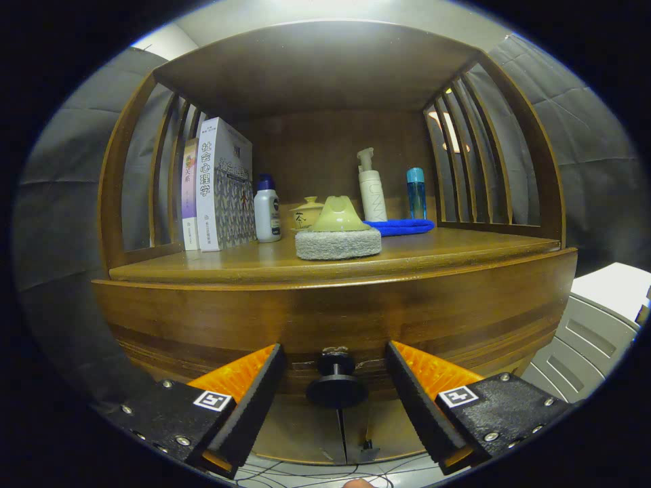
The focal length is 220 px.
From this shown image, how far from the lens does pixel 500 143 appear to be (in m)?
0.225

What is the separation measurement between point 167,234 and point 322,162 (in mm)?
370

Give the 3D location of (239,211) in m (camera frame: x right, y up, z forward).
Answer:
(-0.154, 0.067, 0.372)

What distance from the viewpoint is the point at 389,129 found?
473mm

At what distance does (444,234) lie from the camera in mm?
301

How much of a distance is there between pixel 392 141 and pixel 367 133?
67 mm

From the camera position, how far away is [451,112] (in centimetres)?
31.5

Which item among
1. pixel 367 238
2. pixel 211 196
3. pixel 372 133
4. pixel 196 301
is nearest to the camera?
pixel 196 301

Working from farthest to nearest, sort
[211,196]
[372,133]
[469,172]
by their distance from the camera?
[372,133] → [469,172] → [211,196]

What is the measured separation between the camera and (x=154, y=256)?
25.6cm

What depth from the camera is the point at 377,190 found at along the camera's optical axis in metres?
0.406

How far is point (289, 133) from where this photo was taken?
478 millimetres

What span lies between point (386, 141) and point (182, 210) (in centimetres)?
47.9

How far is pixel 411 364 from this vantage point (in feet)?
0.338

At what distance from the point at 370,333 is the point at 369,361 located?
0.028 metres

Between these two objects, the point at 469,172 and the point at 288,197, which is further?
the point at 288,197

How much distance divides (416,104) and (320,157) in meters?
0.304

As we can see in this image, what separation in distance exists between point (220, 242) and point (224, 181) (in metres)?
0.114

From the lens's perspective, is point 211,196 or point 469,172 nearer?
point 211,196

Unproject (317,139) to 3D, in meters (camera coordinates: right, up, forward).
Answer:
(-0.020, 0.287, 0.479)

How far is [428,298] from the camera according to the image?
13.7cm

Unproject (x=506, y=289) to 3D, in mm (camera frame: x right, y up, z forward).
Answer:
(152, -42, 136)

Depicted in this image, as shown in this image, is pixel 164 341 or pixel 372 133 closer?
pixel 164 341
